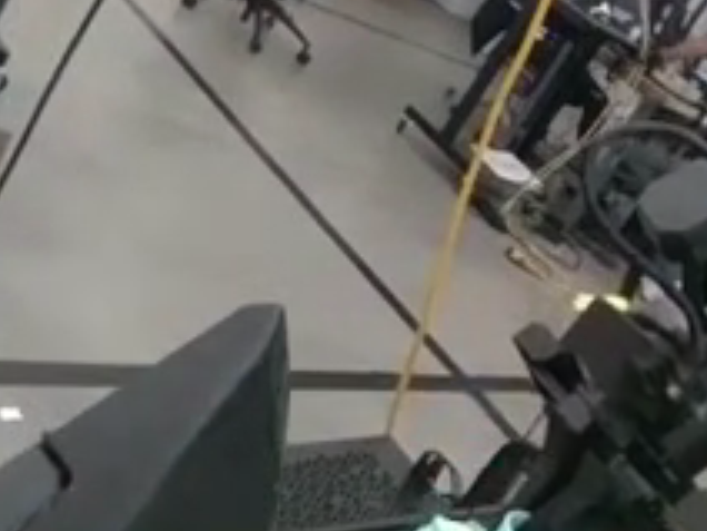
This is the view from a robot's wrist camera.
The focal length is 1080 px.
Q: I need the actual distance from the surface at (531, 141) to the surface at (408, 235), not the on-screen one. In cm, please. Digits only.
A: 122
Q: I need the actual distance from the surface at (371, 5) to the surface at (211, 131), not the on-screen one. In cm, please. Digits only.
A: 209
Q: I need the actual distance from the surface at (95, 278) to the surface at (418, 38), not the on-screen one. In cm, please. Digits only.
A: 347
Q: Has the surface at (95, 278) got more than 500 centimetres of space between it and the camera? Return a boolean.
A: false
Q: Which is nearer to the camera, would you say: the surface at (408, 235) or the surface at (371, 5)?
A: surface at (408, 235)
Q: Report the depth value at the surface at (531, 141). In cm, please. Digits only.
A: 520
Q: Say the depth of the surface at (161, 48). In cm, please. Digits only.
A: 461
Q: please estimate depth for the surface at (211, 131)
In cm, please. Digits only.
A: 406
